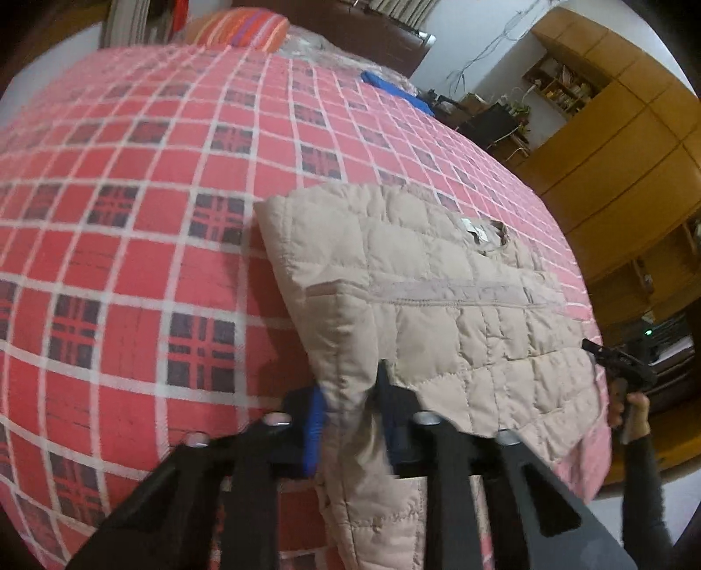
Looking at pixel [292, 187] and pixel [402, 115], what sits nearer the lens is pixel [292, 187].
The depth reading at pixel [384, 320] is six inches.
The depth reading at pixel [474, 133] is seventy inches.
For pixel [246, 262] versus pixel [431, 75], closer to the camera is pixel [246, 262].
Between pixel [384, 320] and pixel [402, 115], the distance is eighteen inches.
